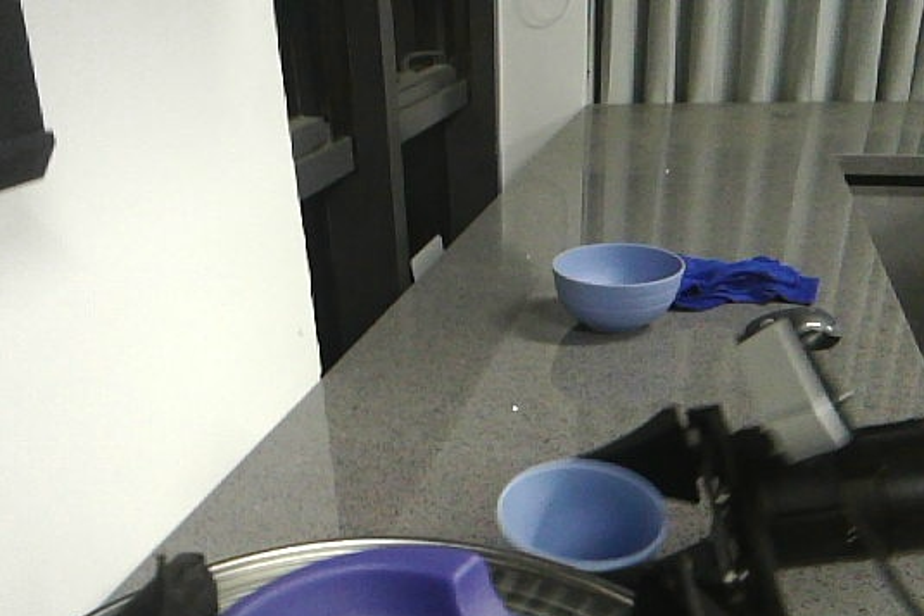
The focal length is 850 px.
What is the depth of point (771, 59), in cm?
221.5
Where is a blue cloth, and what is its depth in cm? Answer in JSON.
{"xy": [760, 280], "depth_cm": 100.7}
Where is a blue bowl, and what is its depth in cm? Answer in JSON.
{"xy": [641, 271], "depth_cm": 97.6}
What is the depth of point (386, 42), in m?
1.570
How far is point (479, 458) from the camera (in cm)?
72.9
